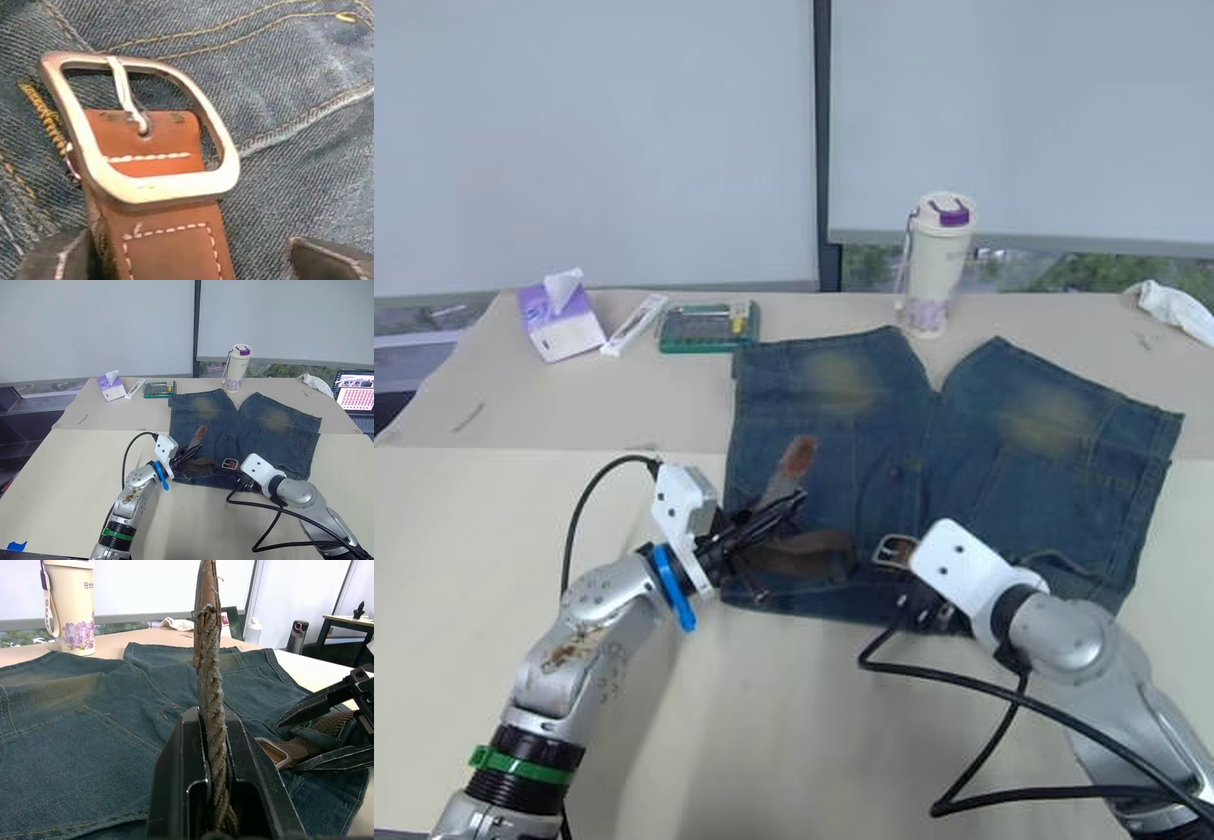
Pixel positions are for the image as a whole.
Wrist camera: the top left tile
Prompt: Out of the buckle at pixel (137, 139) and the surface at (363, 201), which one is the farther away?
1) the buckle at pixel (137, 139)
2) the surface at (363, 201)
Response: 2)

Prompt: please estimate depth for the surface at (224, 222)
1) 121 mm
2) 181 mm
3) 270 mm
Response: 1)

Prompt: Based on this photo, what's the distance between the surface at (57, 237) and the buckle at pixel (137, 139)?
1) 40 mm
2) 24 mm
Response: 1)

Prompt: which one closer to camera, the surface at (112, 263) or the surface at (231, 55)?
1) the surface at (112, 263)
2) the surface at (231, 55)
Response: 1)

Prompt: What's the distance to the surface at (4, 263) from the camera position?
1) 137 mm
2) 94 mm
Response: 2)

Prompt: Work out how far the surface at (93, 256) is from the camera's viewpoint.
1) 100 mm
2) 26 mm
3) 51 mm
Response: 1)

